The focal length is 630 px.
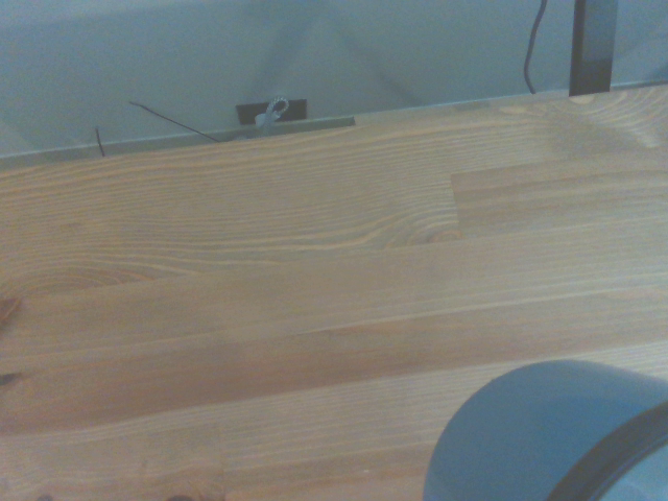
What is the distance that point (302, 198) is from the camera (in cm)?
41.0

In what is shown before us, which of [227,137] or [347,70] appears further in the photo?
[227,137]

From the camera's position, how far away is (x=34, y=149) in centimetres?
103.6

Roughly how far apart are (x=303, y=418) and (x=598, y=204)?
231mm

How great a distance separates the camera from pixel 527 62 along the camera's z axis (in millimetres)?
896

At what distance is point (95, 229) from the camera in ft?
1.332

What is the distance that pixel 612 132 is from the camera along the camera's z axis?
0.418 meters

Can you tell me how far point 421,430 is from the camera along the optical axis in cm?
38.2

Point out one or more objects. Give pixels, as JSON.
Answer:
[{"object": "mug", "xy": [549, 432]}]

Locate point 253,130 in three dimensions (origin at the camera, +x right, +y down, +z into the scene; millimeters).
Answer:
(-132, -195, 1030)

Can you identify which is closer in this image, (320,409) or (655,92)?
(320,409)

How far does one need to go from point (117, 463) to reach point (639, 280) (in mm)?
337

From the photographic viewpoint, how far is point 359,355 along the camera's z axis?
1.282 feet

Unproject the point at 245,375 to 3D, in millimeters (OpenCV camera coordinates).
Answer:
(-54, 77, 388)

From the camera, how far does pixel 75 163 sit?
415mm

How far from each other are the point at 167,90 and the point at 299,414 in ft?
2.171

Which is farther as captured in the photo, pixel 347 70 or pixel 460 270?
pixel 347 70

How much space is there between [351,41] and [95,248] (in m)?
0.552
